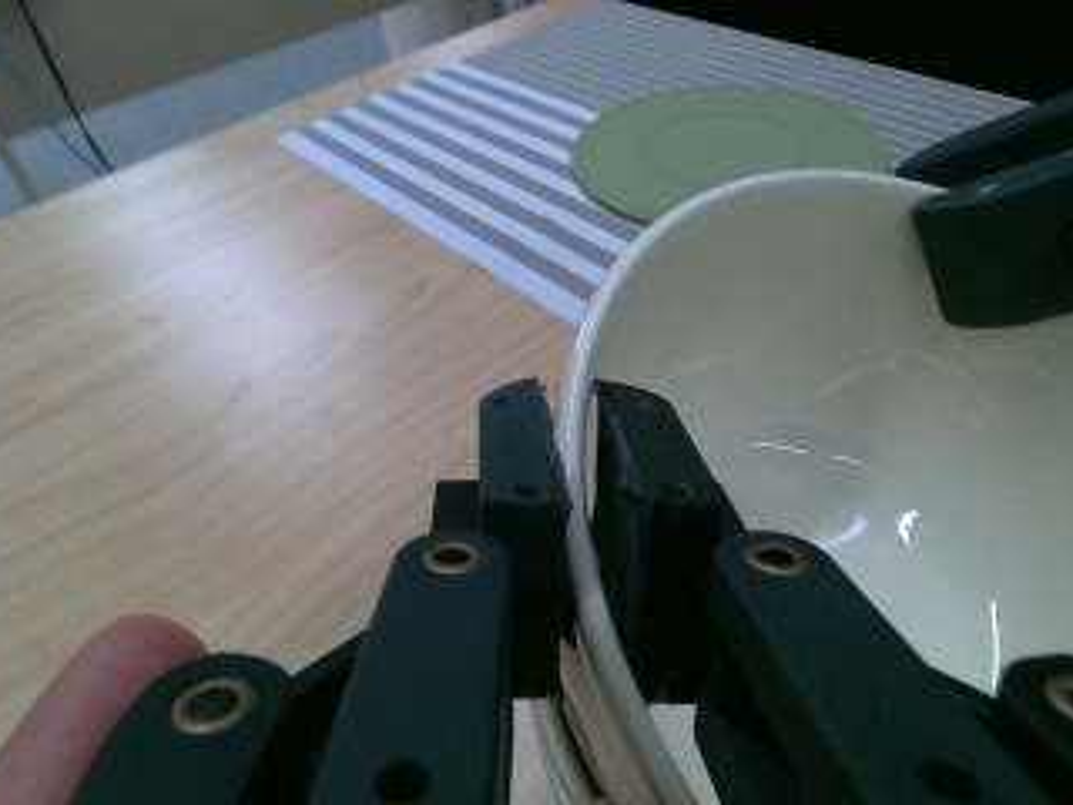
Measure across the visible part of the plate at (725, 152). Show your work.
True span ≈ 16.1 cm
Edge pixels: (573, 174), (852, 114)
Span in the image = √((852 − 573)² + (174 − 114)²) = 285 px
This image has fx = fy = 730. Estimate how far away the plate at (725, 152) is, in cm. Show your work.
Distance = focal length × true span ÷ span in the image = 730 × 16.1 ÷ 285 = 41.2 cm
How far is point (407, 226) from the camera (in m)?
0.37
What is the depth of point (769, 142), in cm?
38.7
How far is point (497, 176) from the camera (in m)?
0.40
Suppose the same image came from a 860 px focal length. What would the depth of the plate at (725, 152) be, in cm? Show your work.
Distance = focal length × true span ÷ span in the image = 860 × 16.1 ÷ 285 = 48.6 cm
